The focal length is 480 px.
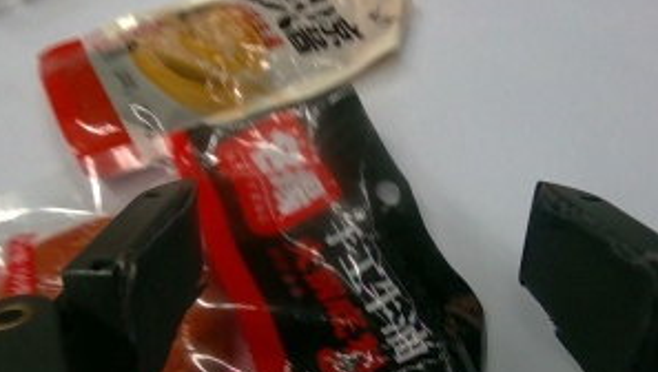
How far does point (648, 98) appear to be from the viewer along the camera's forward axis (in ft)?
0.642

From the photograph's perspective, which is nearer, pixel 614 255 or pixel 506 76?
pixel 614 255

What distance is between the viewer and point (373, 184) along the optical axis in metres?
0.154

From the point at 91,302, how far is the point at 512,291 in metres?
0.122

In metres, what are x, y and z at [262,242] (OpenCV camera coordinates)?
(-0.019, 0.016, 0.139)

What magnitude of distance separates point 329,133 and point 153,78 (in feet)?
0.237

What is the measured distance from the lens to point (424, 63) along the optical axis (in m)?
0.212

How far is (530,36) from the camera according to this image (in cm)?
22.2

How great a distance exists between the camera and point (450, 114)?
19.3cm

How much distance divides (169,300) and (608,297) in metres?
0.070

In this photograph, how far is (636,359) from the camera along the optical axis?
0.071 metres

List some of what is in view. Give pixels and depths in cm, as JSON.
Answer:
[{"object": "red-and-black snack packet", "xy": [333, 291], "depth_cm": 13.2}]

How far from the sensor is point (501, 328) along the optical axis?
14.0cm

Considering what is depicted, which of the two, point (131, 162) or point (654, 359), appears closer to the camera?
point (654, 359)

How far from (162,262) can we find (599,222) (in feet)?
0.235

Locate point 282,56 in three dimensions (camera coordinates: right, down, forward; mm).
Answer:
(-19, -52, 192)

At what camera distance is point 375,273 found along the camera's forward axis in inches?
5.35
